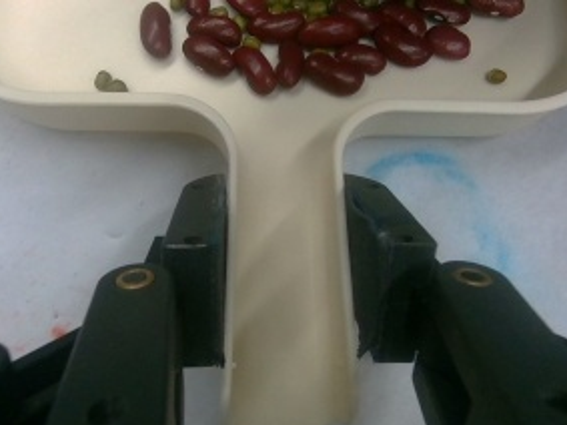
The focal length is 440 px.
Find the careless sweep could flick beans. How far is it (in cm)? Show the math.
Location: (305, 39)
Edge pixels: (301, 31), (365, 31)
Size in pixels = 365 − 301 = 64 px
Physical size ≈ 1.8 cm
Distance from the camera = focal length × physical size / size in pixels = 440 × 1.8 / 64 = 12.4 cm
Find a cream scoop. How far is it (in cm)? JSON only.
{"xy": [285, 129], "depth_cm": 11.3}
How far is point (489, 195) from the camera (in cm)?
12.1
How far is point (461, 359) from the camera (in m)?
0.062
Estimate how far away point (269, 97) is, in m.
0.116
